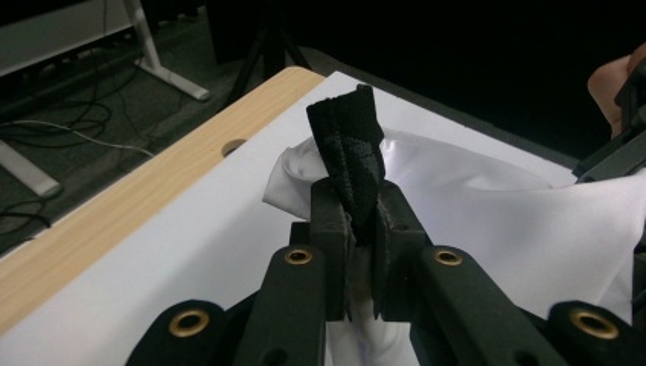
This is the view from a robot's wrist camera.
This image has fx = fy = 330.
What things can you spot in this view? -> I can see a black gripper, dark fabric, shiny white cloth, a table with a wooden edge, table legs and cables on the floor.
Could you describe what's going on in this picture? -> A black gripper is pinching a piece of dark, textured fabric above a table with a white surface and a light wood edge. Shiny white cloth stretches away to the right, where another dark device is partly visible. Cables and table legs can be seen on the dark floor in the background.
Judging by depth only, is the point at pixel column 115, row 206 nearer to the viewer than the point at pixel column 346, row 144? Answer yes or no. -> no
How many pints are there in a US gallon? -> Eight pints
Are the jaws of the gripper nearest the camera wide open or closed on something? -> Closed on something
